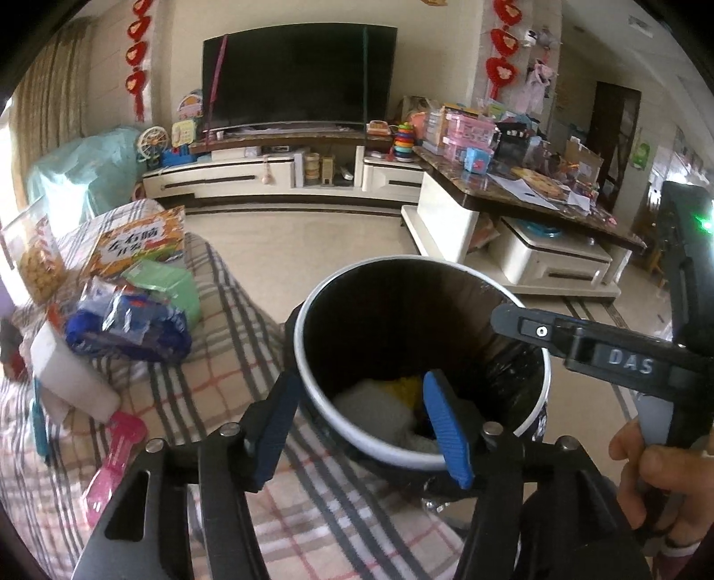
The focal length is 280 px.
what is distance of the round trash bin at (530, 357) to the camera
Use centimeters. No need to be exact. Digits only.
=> 20
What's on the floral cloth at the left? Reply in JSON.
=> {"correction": "The cloth is plaid, not floral", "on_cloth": ["blue wrapper", "green pack", "clear jar", "white object", "pink object"]}
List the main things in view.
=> TV, cabinets, trash bin, plaid cloth, wrappers, clear jar, red hanging decorations, gripper, hand
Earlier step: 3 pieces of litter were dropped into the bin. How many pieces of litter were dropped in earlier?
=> 3 pieces
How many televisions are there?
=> There is one television.
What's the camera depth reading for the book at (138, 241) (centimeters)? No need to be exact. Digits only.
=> 27
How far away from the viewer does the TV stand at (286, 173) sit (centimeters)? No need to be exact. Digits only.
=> 142
